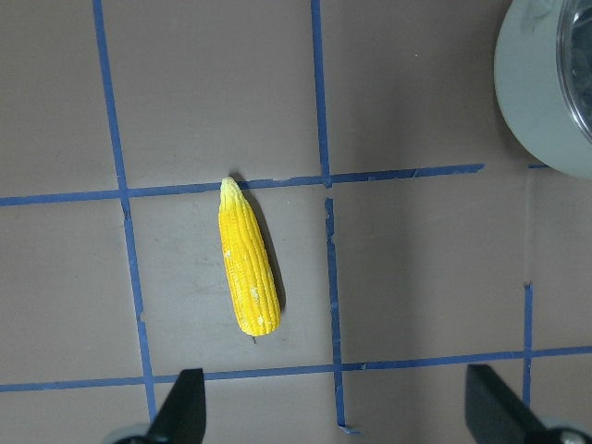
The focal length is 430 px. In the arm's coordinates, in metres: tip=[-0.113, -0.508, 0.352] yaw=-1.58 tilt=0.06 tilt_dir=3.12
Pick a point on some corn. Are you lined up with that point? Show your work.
Corn: pixel (250, 275)
Spot straight below the gripper: (309, 223)
Offset right in the image ~ -0.069 m
Offset up in the image ~ -0.056 m
Image right, in the arm's axes = (cos(yaw), sin(yaw)) = (cos(-1.58), sin(-1.58)) = (-0.009, -1.000)
Image up, in the arm's axes = (-sin(yaw), cos(yaw)) = (1.000, -0.009)
Move = offset right * image right + offset up * image up = -0.069 * (-0.009, -1.000) + (-0.056) * (1.000, -0.009) = (-0.055, 0.070) m
Goal = tip + move = (-0.113, -0.508) + (-0.055, 0.070) = (-0.168, -0.438) m
Length of the move = sqrt((-0.055)**2 + 0.070**2) = 0.089 m
Lined up (within 0.02 m)? 0.089 >= 0.02, so no
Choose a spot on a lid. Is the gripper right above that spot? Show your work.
Lid: pixel (574, 31)
Spot straight below the gripper: (309, 223)
Offset right in the image ~ 0.225 m
Offset up in the image ~ 0.183 m
Image right, in the arm's axes = (cos(yaw), sin(yaw)) = (cos(-1.58), sin(-1.58)) = (-0.009, -1.000)
Image up, in the arm's axes = (-sin(yaw), cos(yaw)) = (1.000, -0.009)
Move = offset right * image right + offset up * image up = 0.225 * (-0.009, -1.000) + 0.183 * (1.000, -0.009) = (0.181, -0.227) m
Goal = tip + move = (-0.113, -0.508) + (0.181, -0.227) = (0.068, -0.735) m
Length of the move = sqrt(0.181**2 + (-0.227)**2) = 0.290 m
Lined up (within 0.02 m)? 0.290 >= 0.02, so no
